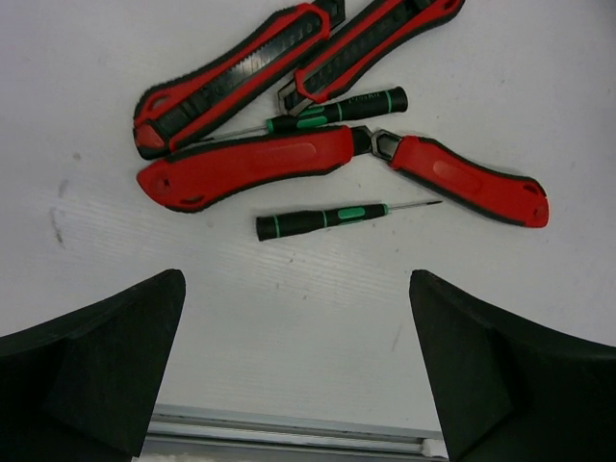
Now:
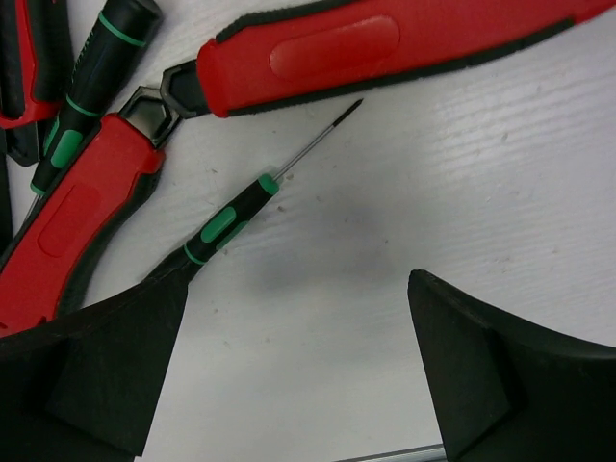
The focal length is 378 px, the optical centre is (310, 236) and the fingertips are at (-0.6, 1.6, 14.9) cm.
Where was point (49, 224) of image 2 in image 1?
[272, 150]
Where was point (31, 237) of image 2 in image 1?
[253, 147]
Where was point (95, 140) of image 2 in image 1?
[334, 131]
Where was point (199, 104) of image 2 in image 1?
[387, 154]
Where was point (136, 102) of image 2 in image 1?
[358, 130]
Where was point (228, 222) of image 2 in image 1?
[358, 215]
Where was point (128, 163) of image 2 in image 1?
[340, 153]
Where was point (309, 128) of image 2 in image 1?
[414, 198]
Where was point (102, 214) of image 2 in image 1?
[305, 167]
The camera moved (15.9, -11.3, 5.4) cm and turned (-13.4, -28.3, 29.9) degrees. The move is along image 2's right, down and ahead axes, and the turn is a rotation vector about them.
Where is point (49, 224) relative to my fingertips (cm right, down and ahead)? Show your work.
In image 1: (272, 150)
Lens distortion: small
Without the rotation = (272, 150) rotated by (13.4, 28.3, -29.9) degrees = (393, 30)
Parallax in x = 393 - 49 = 344 px
Pixels from centre = 393 - 310 = 83 px
Depth = (focal length × move right - pixels from centre × move ahead) / parallax = (378 × 15.9 - 83 × 5.4) / 344 = (6010.2 - 448.2) / 344 = 5562 / 344 = 16.2 cm
Right of the camera ≈ -11.4 cm
Down from the camera ≈ -0.5 cm
From the fingertips = (right, down, depth) - fingertips = (-11.4, -0.5, 16.2) - (-0.6, 1.6, 14.9) = (-10.8, -2.1, 1.3) cm
Would closing now pinch that exact spot? no
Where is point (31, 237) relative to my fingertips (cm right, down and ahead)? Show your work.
In image 1: (253, 147)
Lens distortion: small
Without the rotation = (253, 147) rotated by (13.4, 28.3, -29.9) degrees = (373, 41)
Parallax in x = 373 - 31 = 342 px
Pixels from centre = 373 - 310 = 63 px
Depth = (focal length × move right - pixels from centre × move ahead) / parallax = (378 × 15.9 - 63 × 5.4) / 342 = (6010.2 - 340.2) / 342 = 5670 / 342 = 16.6 cm
Right of the camera ≈ -12.5 cm
Down from the camera ≈ 0.1 cm
From the fingertips = (right, down, depth) - fingertips = (-12.5, 0.1, 16.6) - (-0.6, 1.6, 14.9) = (-11.9, -1.5, 1.7) cm
Would closing now pinch that exact spot? no
